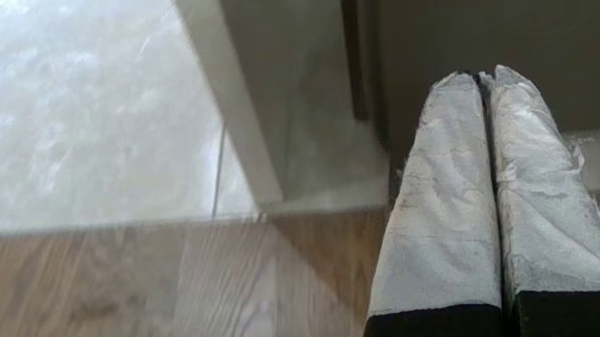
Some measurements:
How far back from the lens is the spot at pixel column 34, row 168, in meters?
1.052 m
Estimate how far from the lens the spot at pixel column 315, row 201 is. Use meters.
0.955 m
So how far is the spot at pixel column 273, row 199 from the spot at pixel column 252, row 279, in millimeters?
118 mm
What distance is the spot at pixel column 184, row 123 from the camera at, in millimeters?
1063 mm
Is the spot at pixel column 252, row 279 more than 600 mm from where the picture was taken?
yes
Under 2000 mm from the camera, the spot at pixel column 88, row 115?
yes
